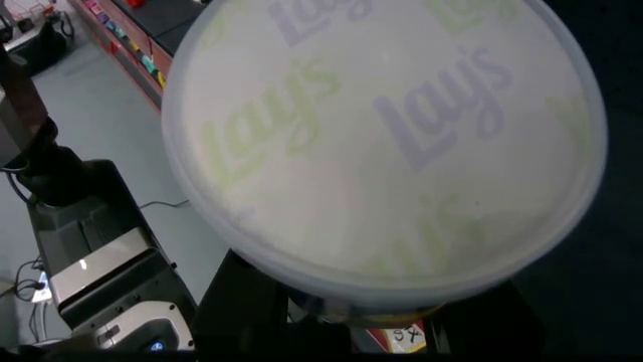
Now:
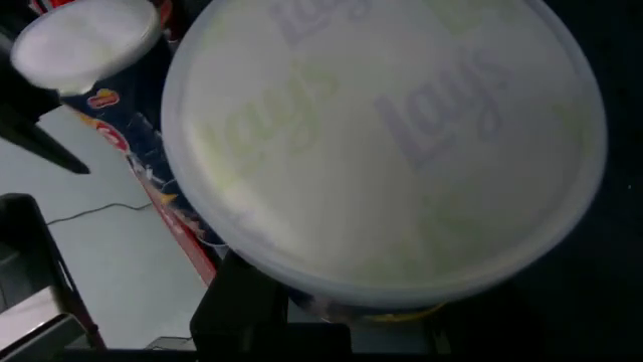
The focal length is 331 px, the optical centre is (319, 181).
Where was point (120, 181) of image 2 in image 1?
[158, 180]
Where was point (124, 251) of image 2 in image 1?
[165, 244]
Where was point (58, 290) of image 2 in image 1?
[144, 231]
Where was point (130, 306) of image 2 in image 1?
hidden
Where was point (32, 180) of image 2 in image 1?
hidden
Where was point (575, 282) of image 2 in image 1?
[617, 162]
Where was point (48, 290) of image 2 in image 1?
[136, 230]
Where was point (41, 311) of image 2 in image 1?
[133, 246]
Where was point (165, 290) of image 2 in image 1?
[205, 278]
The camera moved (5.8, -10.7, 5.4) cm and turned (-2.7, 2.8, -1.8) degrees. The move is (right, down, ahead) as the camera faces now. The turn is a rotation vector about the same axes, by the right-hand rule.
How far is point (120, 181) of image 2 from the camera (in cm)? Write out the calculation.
Same point in image 1: (158, 180)
Lens distortion: small
Corrected for the turn = (158, 180) rotated by (2.7, -2.8, 1.8) degrees = (138, 159)
Shift in y = 159 - 181 = -22 px
Pixels from centre = 159 - 181 = -22 px
Depth = (focal length × move down - pixels from centre × move ahead) / shift = (331 × (-10.7) - (-22) × 5.4) / (-22) = (-3541.7 - (-118.8)) / (-22) = -3422.9 / (-22) = 155.6 cm
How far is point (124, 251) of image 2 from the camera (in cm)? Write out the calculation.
Same point in image 1: (165, 244)
Lens distortion: small
Corrected for the turn = (165, 244) rotated by (2.7, -2.8, 1.8) degrees = (144, 224)
Shift in y = 224 - 251 = -27 px
Pixels from centre = 224 - 181 = 43 px
Depth = (focal length × move down - pixels from centre × move ahead) / shift = (331 × (-10.7) - 43 × 5.4) / (-27) = (-3541.7 - 232.2) / (-27) = -3773.9 / (-27) = 139.8 cm
